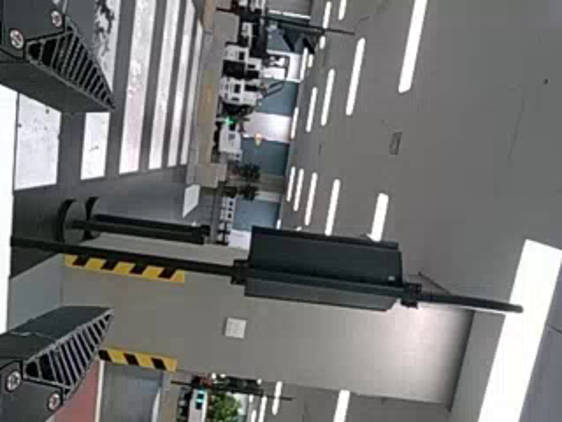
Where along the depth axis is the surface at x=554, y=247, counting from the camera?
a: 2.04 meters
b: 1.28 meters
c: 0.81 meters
a

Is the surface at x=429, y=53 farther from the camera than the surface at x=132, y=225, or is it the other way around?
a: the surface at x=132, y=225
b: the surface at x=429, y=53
b

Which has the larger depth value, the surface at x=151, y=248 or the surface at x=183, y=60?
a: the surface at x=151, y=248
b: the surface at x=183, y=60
b

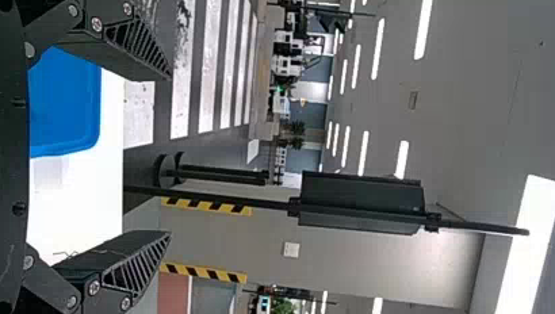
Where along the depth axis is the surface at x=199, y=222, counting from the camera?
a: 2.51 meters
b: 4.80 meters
a

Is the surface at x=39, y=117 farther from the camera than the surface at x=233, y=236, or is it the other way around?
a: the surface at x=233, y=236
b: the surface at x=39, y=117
a

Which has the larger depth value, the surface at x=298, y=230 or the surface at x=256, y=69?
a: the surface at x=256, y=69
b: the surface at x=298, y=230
a

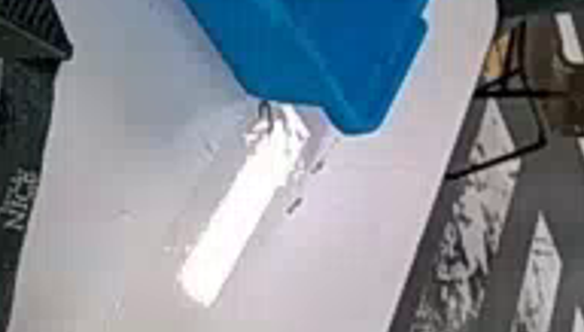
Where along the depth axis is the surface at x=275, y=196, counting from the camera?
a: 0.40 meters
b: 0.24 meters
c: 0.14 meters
a

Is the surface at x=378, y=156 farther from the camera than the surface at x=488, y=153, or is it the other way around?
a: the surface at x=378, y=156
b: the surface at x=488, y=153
b

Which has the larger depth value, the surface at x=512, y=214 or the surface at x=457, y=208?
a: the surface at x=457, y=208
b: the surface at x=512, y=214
b

